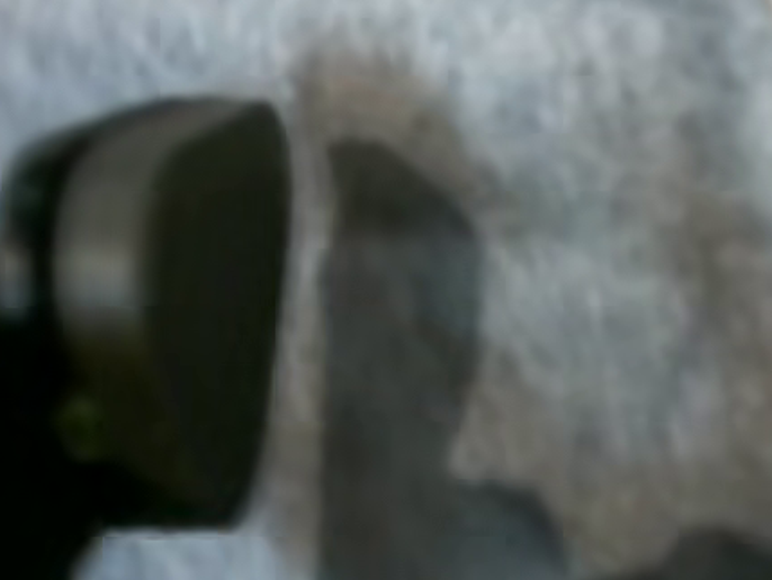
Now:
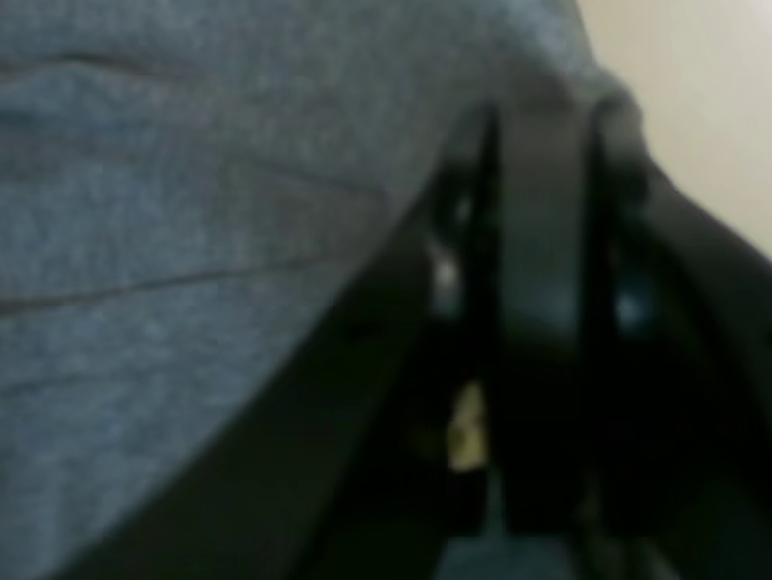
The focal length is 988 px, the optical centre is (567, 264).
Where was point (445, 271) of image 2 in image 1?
on the gripper
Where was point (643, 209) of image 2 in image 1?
on the gripper
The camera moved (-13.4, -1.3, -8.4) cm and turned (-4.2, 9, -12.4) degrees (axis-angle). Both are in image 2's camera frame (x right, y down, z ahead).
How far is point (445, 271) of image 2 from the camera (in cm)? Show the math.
In image 1: it moves with the camera, so can't triangulate
Depth by eye ≈ 9.3 cm
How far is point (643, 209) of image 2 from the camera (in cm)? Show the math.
In image 1: it moves with the camera, so can't triangulate
Depth by eye ≈ 10.0 cm
